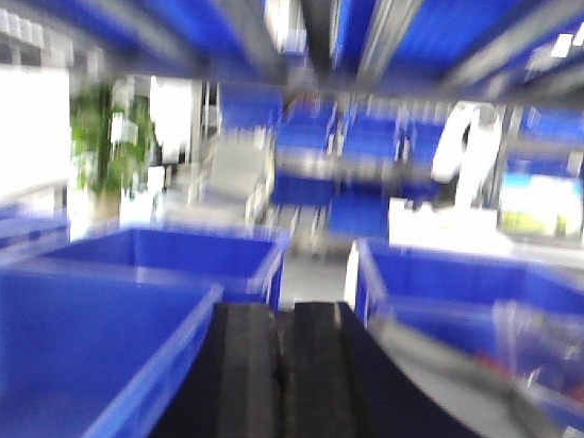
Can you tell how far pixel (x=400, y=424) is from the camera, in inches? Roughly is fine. 3 inches
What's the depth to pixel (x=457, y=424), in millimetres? 81 millimetres
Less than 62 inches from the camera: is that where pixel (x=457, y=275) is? yes
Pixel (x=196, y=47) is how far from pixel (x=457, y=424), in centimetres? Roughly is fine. 86 centimetres
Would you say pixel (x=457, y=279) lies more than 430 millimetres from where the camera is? yes
